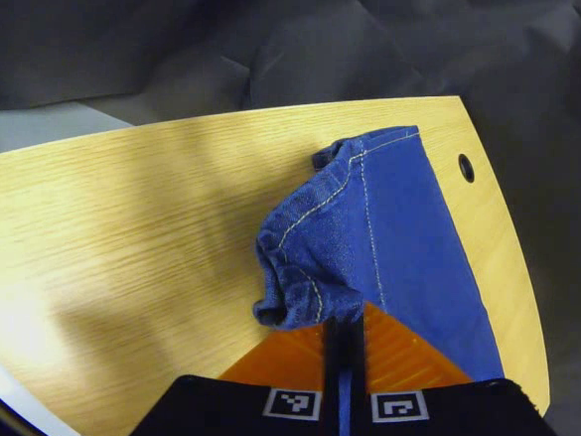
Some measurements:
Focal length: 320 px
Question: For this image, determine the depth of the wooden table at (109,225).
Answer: From the lens, the wooden table at (109,225) is about 18.1 cm away.

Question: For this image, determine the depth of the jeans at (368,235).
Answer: From the lens, the jeans at (368,235) is about 30.9 cm away.

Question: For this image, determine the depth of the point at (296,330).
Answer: From the lens, the point at (296,330) is about 12.3 cm away.

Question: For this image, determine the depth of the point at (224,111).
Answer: From the lens, the point at (224,111) is about 92.6 cm away.

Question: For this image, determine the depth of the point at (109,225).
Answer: From the lens, the point at (109,225) is about 18.1 cm away.

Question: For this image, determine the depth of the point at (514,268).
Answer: From the lens, the point at (514,268) is about 54.7 cm away.

